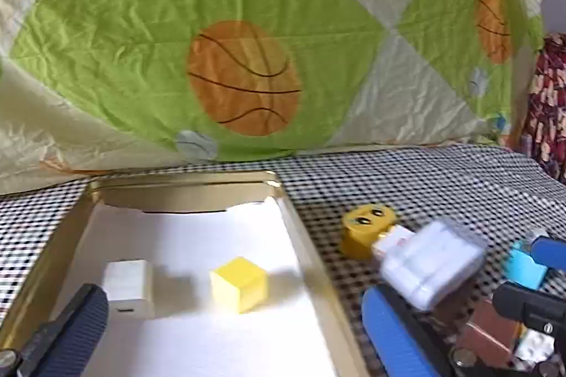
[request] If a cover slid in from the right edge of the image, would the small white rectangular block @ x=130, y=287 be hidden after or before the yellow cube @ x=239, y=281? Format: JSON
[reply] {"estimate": "after"}
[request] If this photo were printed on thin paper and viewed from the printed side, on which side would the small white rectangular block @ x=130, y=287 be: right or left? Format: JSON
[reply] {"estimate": "left"}
